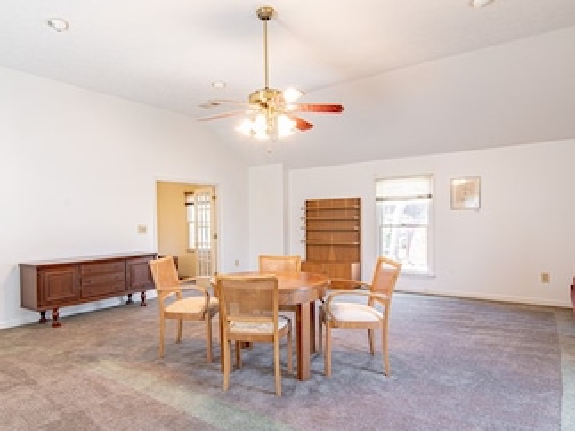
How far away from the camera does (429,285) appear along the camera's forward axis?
6.71 meters

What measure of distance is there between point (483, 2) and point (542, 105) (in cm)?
232

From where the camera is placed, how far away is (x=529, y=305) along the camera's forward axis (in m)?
5.92

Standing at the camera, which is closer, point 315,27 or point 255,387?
point 255,387

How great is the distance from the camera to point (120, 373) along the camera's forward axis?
3.07 metres

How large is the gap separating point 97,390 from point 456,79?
497 cm

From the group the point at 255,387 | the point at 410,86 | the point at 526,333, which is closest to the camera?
the point at 255,387

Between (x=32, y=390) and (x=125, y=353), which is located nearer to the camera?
(x=32, y=390)

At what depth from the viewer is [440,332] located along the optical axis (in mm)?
4528

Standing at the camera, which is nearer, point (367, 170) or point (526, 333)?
point (526, 333)

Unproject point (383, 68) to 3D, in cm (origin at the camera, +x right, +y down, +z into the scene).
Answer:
(104, -168, 490)

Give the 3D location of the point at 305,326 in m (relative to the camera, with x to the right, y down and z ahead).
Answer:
(0.10, 0.87, 3.12)

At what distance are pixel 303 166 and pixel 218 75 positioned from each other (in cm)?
327

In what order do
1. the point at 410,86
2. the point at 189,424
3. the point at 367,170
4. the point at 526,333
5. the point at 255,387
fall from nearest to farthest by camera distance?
the point at 189,424
the point at 255,387
the point at 526,333
the point at 410,86
the point at 367,170

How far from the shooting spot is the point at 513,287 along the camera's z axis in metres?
6.13

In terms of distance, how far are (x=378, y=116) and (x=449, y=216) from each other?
76.4 inches

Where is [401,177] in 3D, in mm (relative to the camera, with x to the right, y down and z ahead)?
(1769, -607, 6942)

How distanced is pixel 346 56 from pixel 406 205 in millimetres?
3235

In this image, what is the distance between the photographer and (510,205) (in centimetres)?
617

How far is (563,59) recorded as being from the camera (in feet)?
15.1

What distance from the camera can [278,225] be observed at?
7.93 m

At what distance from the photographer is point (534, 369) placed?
349cm

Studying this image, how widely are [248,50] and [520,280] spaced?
15.9 ft
